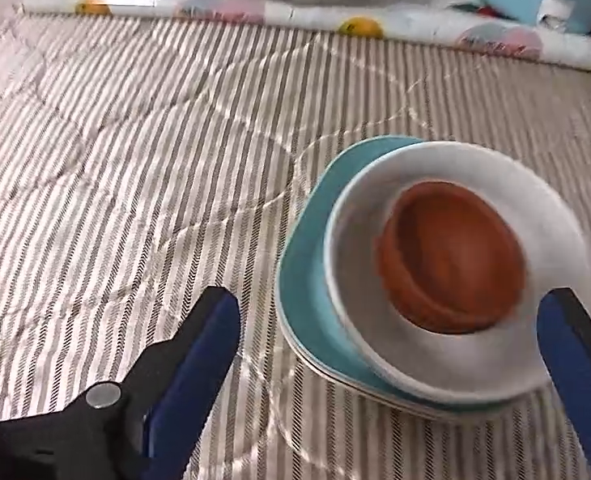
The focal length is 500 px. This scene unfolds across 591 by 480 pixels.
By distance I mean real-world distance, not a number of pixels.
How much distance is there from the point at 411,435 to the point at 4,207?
0.925 feet

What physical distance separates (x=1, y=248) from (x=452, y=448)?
0.282m

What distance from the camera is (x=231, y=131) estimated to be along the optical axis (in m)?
0.333

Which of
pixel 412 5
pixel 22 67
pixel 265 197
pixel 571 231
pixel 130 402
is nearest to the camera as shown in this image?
pixel 130 402

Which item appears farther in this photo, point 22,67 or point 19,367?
point 22,67

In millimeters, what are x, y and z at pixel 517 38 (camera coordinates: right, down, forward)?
(189, -173, 373)

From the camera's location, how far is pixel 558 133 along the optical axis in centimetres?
34.4

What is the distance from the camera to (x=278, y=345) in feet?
0.836

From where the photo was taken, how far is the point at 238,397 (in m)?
0.239

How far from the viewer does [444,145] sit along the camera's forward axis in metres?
0.225

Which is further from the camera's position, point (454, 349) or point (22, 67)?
point (22, 67)

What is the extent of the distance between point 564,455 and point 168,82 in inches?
14.16

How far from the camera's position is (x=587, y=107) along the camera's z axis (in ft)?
1.197

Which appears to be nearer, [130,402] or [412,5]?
[130,402]

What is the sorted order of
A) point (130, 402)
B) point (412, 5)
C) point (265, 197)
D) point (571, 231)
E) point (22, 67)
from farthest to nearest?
1. point (412, 5)
2. point (22, 67)
3. point (265, 197)
4. point (571, 231)
5. point (130, 402)

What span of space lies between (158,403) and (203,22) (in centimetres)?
38.3

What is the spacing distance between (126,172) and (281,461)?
20.0cm

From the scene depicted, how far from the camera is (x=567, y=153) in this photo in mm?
332

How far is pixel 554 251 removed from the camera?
0.697 feet

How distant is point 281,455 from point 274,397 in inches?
1.20

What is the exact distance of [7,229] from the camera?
285 millimetres

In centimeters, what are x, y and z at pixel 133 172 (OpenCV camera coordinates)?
(-10.6, -4.0, 31.2)

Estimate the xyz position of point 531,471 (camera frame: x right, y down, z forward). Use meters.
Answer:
(0.112, 0.123, 0.213)
